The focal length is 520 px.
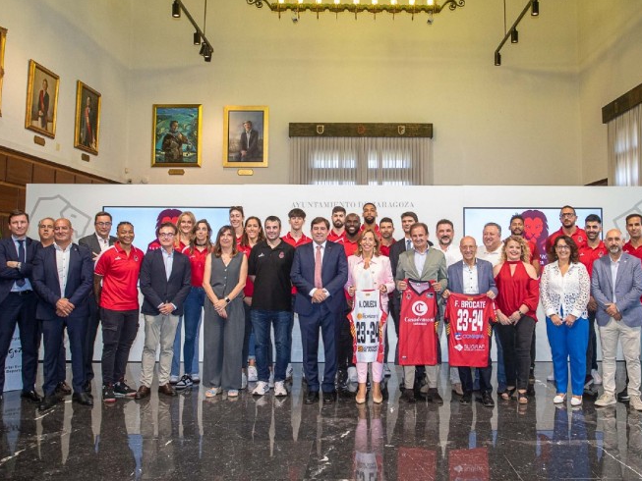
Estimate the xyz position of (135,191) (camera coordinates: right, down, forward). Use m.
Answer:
(-2.52, -0.66, 7.08)

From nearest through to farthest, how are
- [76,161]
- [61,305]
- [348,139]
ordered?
[61,305] < [76,161] < [348,139]

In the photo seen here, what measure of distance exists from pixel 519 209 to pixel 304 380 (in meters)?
3.95

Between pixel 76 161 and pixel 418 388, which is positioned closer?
pixel 418 388

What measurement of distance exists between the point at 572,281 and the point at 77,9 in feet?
29.5

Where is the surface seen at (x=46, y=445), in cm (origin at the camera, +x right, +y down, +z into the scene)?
(-183, 137, 345)

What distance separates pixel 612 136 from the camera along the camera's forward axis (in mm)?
9951

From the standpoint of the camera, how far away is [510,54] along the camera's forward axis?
37.7ft

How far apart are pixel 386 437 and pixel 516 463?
87 centimetres

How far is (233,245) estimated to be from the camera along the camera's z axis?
4.87 metres

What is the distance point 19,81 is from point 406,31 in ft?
25.3

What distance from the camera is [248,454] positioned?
3.29 metres

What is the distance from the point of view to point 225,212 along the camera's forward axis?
7084 millimetres

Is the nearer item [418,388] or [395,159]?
[418,388]

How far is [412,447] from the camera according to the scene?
345 centimetres

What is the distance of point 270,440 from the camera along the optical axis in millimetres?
3572

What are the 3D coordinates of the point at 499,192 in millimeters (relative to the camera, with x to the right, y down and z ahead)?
(2386, -635, 7066)

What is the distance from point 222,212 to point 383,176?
510cm

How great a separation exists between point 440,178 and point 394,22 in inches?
140

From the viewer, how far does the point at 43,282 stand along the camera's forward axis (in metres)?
4.48

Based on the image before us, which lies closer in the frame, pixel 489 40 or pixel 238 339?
pixel 238 339

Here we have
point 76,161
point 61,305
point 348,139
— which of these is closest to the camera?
point 61,305

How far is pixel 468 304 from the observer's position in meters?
4.63
